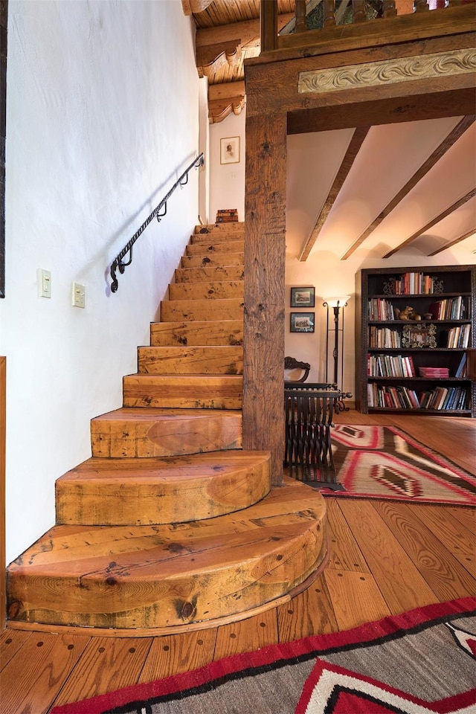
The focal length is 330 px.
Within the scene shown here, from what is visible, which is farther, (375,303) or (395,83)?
(375,303)

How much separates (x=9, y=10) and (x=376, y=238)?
415 centimetres

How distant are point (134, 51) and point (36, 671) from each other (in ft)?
10.6

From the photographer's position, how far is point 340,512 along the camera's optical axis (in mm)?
1810

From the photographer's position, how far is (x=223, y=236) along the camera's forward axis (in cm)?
392

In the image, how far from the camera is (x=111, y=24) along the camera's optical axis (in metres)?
1.91

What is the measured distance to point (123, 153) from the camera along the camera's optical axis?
2049 millimetres

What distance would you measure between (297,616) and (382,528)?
75cm

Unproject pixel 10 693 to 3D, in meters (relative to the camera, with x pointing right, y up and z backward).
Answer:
(-0.57, -0.84, -0.83)

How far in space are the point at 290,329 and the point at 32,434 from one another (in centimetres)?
422

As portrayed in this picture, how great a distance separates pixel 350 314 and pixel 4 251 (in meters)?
4.62

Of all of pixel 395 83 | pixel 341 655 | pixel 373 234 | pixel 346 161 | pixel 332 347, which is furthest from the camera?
pixel 332 347

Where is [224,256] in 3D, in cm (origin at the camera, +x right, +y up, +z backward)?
(-13, 99, -328)

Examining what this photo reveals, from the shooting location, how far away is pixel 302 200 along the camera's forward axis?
10.6ft

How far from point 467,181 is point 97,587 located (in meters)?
3.75

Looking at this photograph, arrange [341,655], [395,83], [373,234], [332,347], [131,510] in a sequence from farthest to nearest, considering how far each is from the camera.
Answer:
[332,347], [373,234], [395,83], [131,510], [341,655]

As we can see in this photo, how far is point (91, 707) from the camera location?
0.80 m

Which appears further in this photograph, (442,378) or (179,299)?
(442,378)

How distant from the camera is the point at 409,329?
15.0 feet

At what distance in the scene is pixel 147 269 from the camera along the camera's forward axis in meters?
2.49

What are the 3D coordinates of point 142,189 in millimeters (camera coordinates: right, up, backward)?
(-684, 1201, -2395)

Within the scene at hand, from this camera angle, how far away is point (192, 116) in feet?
13.2

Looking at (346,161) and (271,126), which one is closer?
(271,126)
